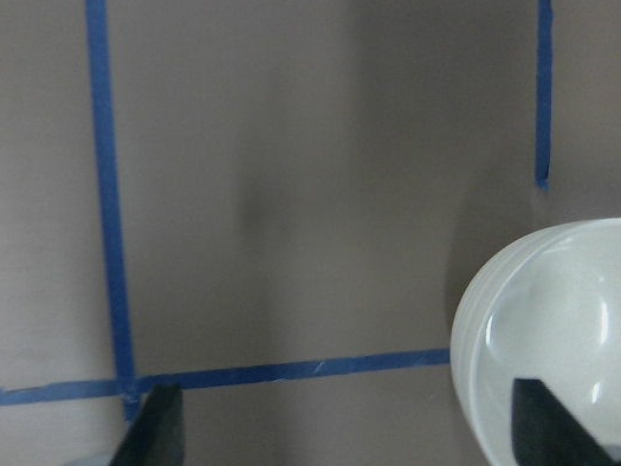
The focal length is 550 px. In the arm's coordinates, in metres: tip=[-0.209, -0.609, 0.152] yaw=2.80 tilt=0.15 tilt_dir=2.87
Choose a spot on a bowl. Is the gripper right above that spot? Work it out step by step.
Bowl: at (570, 308)
Where the gripper would land: (281, 271)
Offset right in the picture ≈ 0.178 m
Offset up in the picture ≈ -0.028 m
Picture right, in the arm's axes = (cos(yaw), sin(yaw)) = (cos(2.80), sin(2.80)) = (-0.942, 0.335)
Picture up, in the arm's axes = (-sin(yaw), cos(yaw)) = (-0.335, -0.942)
Move = offset right × picture right + offset up × picture up = 0.178 × (-0.942, 0.335) + (-0.028) × (-0.335, -0.942) = (-0.158, 0.086) m
Target = tip + move = (-0.209, -0.609) + (-0.158, 0.086) = (-0.367, -0.523) m
Length of the move = √((-0.158)² + 0.086²) = 0.180 m
Lined up (within 0.02 m)? 0.180 ≥ 0.02, so no
